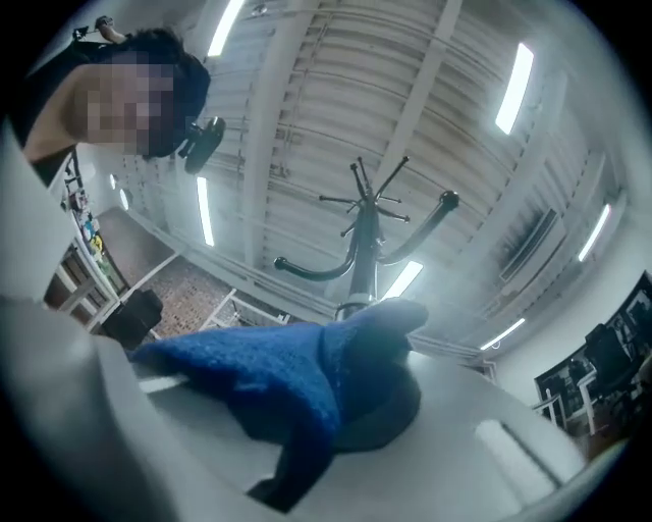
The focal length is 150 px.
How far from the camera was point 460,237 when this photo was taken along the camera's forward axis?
1.88 m

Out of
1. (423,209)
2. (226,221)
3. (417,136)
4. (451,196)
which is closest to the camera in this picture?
(451,196)

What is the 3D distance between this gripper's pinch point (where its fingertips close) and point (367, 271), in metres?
0.12

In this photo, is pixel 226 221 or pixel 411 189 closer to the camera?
pixel 411 189

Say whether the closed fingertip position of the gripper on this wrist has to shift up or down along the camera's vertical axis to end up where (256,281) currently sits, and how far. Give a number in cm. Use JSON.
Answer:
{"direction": "down", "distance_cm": 46.4}

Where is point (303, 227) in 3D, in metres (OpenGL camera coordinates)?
(-0.439, 0.484, -2.493)

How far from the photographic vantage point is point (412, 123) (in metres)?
1.15

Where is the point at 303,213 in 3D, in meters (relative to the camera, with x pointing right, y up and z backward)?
(-0.417, 0.684, -2.346)

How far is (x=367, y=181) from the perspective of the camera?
25.77 inches

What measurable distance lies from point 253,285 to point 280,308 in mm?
785

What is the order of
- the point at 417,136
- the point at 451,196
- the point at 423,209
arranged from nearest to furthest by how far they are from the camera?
the point at 451,196 < the point at 417,136 < the point at 423,209

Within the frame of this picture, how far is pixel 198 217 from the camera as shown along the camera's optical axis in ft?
8.88

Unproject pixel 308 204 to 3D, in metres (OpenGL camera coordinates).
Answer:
(-0.324, 0.796, -2.241)

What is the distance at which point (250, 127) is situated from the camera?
144.8 centimetres

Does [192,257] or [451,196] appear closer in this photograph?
[451,196]

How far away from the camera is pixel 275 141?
5.889ft

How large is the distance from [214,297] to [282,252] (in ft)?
5.42

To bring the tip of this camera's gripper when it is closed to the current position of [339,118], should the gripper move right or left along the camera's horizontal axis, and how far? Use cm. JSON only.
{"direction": "right", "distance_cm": 12.8}

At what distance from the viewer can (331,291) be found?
8.915 ft

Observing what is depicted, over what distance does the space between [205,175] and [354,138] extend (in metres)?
2.81

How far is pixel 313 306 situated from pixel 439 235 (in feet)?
8.22

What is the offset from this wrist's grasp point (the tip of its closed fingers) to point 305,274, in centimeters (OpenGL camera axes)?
(-3.0, 2.7, -12.0)

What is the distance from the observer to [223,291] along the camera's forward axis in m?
2.74

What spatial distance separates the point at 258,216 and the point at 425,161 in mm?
2518

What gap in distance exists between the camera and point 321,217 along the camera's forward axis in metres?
2.31

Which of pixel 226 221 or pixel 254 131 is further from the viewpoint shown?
pixel 226 221

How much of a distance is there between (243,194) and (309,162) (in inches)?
40.99
